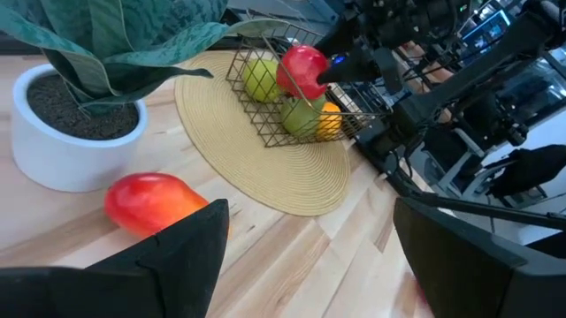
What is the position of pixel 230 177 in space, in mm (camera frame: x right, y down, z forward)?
(-75, 22, 392)

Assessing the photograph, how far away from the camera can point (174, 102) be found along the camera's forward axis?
1.353ft

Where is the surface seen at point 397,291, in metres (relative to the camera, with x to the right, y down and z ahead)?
(0.183, 0.211, 0.464)

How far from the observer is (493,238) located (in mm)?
71

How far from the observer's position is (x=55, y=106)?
0.749 feet

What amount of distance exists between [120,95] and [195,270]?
179mm

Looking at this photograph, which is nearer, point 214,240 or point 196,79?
point 214,240

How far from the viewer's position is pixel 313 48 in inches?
16.87

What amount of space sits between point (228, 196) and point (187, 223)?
0.293 meters

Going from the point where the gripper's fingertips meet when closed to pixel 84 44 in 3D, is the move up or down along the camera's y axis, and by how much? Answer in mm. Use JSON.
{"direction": "up", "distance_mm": 103}

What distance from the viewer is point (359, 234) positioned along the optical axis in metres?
0.491

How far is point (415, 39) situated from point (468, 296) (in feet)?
1.241

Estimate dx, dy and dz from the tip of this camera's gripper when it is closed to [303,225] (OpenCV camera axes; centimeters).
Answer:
(1.7, 7.5, 31.4)

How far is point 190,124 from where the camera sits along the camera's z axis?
0.405m

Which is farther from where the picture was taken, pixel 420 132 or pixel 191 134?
pixel 420 132

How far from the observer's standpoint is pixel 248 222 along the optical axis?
367mm

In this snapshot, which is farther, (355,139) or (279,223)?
(355,139)

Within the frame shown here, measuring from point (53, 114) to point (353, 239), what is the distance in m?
0.421

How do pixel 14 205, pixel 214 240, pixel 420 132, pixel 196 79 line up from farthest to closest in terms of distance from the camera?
pixel 420 132
pixel 196 79
pixel 14 205
pixel 214 240

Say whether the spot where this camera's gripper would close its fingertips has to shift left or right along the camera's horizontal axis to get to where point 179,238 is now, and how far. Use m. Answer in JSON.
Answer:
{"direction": "left", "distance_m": 0.037}

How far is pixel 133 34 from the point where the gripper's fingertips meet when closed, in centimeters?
19.5

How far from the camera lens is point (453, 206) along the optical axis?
0.627m

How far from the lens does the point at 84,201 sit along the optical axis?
0.267 m

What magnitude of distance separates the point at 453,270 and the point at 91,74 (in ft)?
0.722

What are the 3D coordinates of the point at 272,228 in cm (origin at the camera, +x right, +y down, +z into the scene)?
(-1.7, 8.9, 38.5)

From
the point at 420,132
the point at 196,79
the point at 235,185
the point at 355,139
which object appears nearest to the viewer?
the point at 235,185

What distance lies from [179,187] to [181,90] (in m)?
0.222
